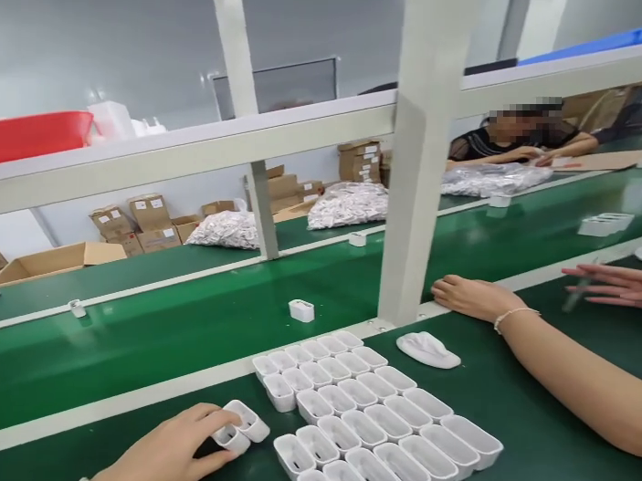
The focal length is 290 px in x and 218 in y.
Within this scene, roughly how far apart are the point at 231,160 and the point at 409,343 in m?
0.43

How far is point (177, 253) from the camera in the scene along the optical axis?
103.3 cm

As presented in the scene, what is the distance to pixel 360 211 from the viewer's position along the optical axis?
1.22 meters

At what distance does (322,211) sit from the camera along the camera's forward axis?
123.2cm

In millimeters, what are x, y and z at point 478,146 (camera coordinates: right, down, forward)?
(733, -630, 2111)

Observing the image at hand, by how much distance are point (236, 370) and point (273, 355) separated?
0.232 feet

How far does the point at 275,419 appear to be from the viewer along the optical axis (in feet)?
1.19

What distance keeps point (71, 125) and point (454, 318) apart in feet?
2.22

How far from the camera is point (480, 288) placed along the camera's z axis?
2.087 feet

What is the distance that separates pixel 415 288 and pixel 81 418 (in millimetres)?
574

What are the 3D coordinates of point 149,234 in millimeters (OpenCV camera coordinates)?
(-1759, -138, 2813)

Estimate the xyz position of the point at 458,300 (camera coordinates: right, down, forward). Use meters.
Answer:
(0.218, 0.142, 0.636)

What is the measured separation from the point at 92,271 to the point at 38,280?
23.6 cm

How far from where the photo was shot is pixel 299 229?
1200mm

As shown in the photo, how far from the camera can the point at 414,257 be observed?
0.51m

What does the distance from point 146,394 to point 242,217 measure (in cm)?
80.3

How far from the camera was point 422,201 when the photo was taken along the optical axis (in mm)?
472

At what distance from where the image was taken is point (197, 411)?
27.1 centimetres
